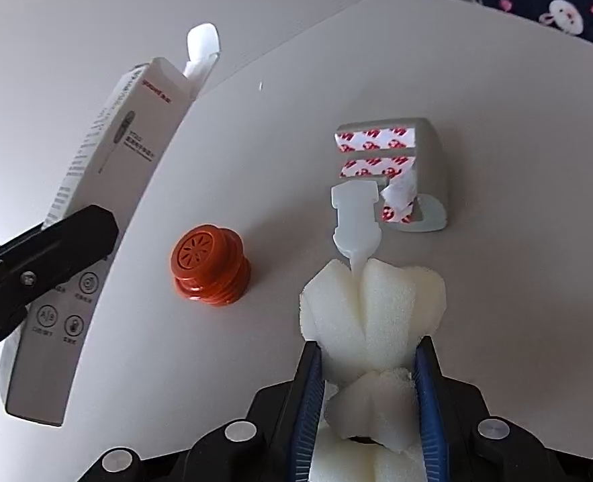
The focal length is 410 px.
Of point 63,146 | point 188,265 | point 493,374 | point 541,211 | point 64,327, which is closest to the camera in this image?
point 64,327

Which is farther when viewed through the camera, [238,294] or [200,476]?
[238,294]

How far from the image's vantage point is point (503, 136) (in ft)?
0.718

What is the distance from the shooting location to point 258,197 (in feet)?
0.893

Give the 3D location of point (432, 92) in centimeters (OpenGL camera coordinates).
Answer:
(9.3, 10.7, -26.8)

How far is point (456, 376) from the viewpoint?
157mm

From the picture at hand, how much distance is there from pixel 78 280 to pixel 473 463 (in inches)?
5.28

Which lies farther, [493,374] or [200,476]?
[493,374]

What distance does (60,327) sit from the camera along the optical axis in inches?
5.08

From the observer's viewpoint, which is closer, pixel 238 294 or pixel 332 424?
pixel 332 424

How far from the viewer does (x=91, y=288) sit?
138 millimetres

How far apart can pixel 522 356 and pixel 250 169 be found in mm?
217

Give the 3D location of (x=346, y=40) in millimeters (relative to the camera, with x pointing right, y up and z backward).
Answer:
(42, 193, -363)

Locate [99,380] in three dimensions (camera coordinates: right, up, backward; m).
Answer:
(-0.133, -0.089, -0.239)

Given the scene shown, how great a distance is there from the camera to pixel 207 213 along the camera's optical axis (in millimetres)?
285

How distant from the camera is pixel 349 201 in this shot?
0.498ft

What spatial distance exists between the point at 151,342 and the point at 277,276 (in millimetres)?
91

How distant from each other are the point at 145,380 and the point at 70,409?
0.252 feet

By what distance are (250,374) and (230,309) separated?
0.043 meters

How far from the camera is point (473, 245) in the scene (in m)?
0.188

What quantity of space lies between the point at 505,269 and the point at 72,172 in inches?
7.45

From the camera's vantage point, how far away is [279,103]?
33.4cm

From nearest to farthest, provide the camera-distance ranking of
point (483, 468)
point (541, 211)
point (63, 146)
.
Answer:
point (483, 468) → point (541, 211) → point (63, 146)
